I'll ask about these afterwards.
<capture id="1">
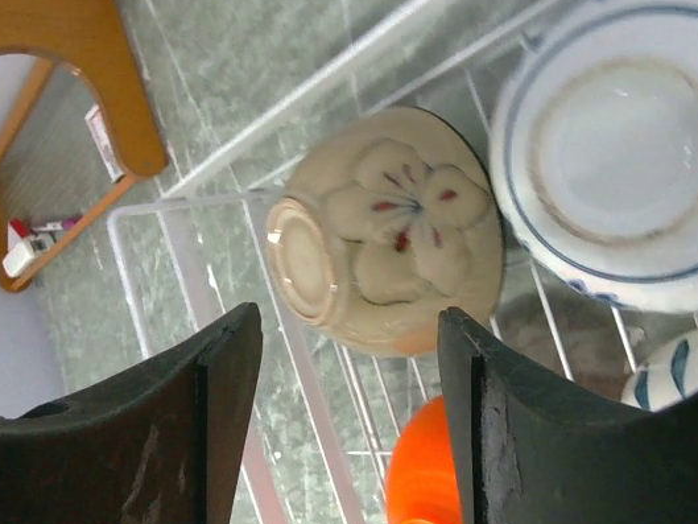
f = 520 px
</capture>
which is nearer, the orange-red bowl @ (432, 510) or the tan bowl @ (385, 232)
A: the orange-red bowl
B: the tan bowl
B
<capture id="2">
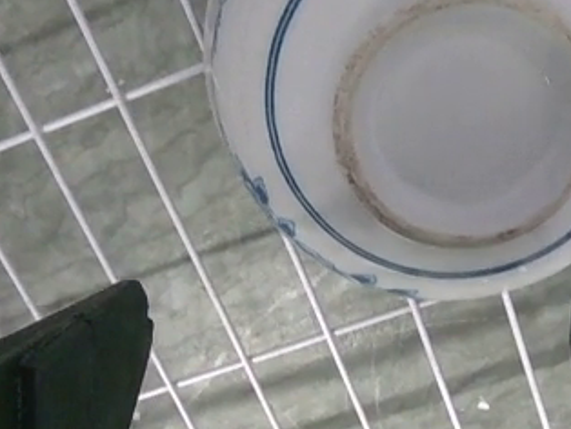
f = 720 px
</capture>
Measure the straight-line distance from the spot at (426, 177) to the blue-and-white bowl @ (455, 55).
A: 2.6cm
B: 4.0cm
A
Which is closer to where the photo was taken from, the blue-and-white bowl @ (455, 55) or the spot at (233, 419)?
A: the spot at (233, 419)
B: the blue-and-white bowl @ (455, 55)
B
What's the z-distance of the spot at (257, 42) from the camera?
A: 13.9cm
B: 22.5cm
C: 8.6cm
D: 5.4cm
A
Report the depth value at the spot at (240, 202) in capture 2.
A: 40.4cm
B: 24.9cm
B
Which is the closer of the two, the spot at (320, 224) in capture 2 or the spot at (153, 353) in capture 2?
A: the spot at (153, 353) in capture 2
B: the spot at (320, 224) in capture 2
B
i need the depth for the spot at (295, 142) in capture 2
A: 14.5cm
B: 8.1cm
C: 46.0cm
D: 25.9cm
A
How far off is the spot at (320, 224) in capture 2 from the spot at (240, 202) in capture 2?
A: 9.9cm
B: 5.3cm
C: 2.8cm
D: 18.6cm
A
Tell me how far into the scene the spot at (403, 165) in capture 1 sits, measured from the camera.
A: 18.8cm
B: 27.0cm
A
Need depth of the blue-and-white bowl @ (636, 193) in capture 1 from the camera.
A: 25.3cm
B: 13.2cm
B
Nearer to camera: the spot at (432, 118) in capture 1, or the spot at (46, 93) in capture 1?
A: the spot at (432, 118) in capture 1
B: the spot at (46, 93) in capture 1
A
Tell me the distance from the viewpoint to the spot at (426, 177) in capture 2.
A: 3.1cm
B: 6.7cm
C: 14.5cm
C
